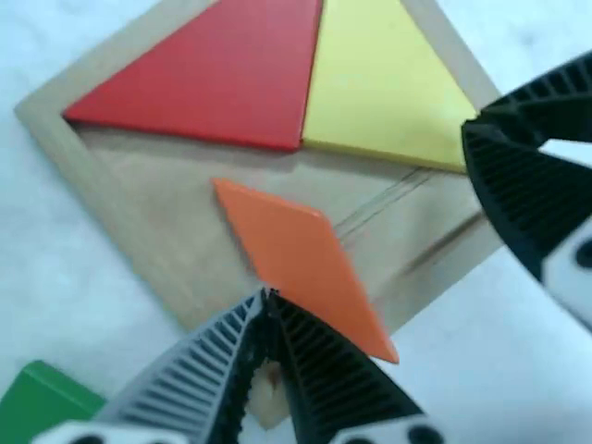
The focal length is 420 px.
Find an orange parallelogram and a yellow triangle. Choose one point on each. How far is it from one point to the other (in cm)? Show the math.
Orange parallelogram: at (296, 253), depth ≈ 12.9 cm
Yellow triangle: at (378, 93), depth ≈ 12.7 cm
Gap in the image plane ≈ 5.5 cm
Depth gap = 12.9 - 12.7 = 0.2 cm
Distance = √(gap in the image plane² + depth gap²) = √(5.5² + 0.2²) = 5.5 cm
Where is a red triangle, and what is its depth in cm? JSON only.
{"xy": [222, 74], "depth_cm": 12.4}
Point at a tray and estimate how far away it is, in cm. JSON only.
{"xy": [116, 217], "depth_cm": 12.7}
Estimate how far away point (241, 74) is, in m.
0.125
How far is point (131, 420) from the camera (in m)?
0.079
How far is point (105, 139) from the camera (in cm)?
12.9
